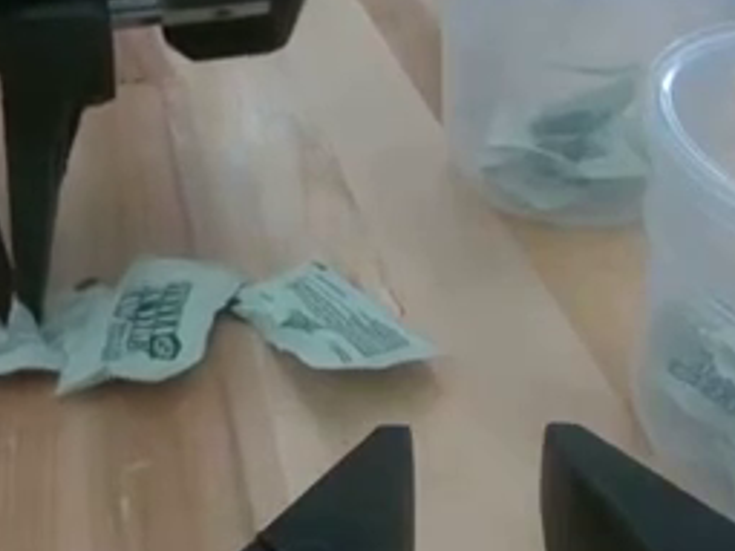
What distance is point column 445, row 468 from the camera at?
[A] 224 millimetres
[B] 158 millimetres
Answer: [A] 224 millimetres
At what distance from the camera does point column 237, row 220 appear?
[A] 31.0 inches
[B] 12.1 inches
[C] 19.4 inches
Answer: [B] 12.1 inches
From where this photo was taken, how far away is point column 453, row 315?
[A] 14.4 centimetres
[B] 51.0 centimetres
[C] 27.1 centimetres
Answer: [C] 27.1 centimetres
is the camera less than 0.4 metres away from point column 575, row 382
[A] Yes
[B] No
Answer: [A] Yes
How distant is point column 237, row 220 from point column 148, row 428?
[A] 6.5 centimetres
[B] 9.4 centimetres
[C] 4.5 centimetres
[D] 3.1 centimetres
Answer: [B] 9.4 centimetres
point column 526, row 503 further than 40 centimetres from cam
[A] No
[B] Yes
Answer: [A] No
